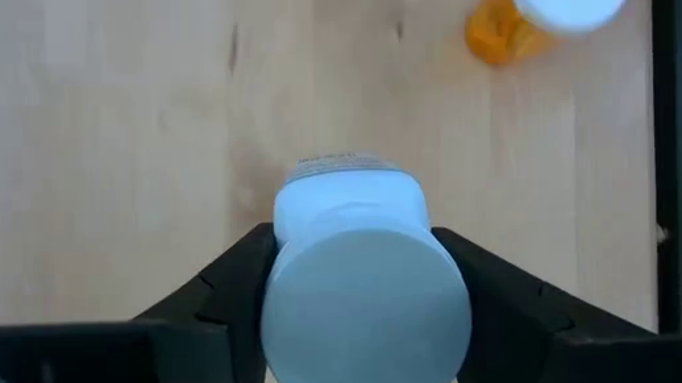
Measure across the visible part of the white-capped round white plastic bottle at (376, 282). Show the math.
Physical size ≈ 3.5 cm
Endpoints: (267, 282), (462, 282)
Apparent size = 462 - 267 = 195 px
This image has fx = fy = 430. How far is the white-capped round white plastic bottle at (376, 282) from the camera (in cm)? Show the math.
Depth = focal length · physical size / apparent size = 430 · 3.5 / 195 = 7.7 cm
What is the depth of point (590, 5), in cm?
16.3
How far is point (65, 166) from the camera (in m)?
0.219
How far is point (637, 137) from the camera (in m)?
0.235
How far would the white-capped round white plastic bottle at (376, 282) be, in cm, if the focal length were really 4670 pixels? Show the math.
Depth = focal length · physical size / apparent size = 4670 · 3.5 / 195 = 83.8 cm
